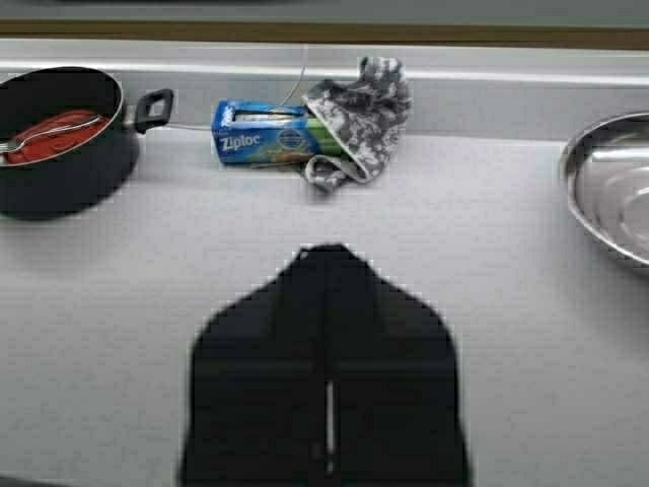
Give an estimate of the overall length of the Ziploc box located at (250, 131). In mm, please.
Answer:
132 millimeters
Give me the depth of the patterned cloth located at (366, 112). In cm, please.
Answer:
84.4 centimeters
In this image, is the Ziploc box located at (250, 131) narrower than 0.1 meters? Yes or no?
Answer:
yes
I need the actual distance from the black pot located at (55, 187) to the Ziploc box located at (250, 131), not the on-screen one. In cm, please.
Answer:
25.3 centimeters
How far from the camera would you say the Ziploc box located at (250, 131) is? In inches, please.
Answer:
33.7 inches
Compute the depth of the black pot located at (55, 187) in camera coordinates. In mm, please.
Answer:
808 millimeters
